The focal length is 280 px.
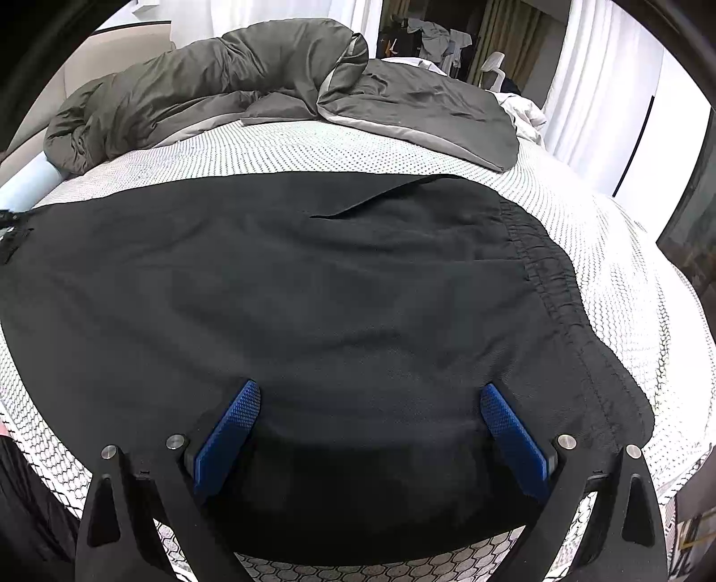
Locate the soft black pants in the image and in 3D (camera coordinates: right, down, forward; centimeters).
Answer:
[313,291], at (-3.0, -0.7, 15.1)

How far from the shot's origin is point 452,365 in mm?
127

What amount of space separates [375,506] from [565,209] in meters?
0.491

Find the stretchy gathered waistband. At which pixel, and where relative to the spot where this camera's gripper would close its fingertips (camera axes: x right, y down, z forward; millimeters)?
[550,286], offset (129, -49, 31)

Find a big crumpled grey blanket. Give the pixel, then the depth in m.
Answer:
[278,85], 0.569 m

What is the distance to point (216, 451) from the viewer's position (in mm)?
66

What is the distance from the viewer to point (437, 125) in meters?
0.471

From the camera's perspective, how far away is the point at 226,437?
0.245ft

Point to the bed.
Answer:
(627, 286)

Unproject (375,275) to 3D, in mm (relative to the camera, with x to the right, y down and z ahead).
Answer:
(6, -17, 161)

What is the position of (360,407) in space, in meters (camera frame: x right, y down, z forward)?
(-0.002, 0.044, 0.111)

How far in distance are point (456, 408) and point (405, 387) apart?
2.5 centimetres

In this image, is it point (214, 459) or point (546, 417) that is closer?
point (214, 459)

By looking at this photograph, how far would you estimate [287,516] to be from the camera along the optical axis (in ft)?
0.252

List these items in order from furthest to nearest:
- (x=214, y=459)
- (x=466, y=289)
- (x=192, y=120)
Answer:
(x=192, y=120) > (x=466, y=289) > (x=214, y=459)

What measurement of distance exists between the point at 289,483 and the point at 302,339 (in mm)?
68

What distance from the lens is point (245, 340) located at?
4.98 inches

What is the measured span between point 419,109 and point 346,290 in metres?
0.605

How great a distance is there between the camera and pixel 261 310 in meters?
0.139

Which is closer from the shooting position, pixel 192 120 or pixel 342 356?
pixel 342 356

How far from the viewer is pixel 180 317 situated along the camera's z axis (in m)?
0.130
